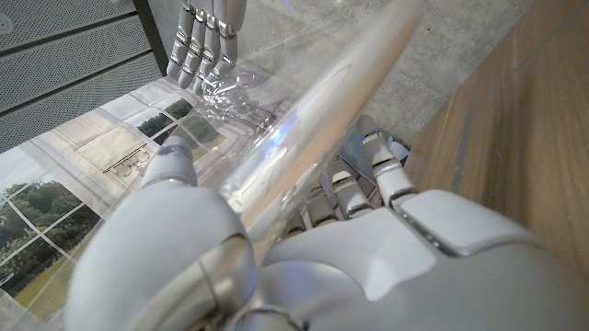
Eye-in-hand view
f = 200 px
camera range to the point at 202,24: 26 cm
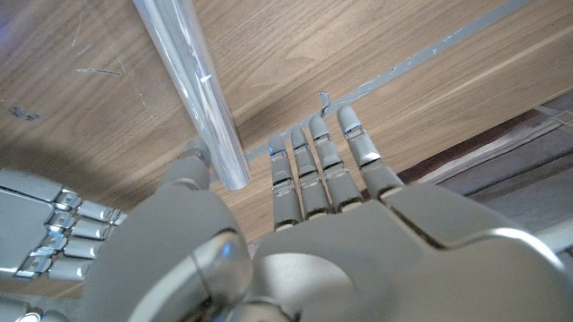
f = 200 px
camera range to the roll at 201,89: 22 cm
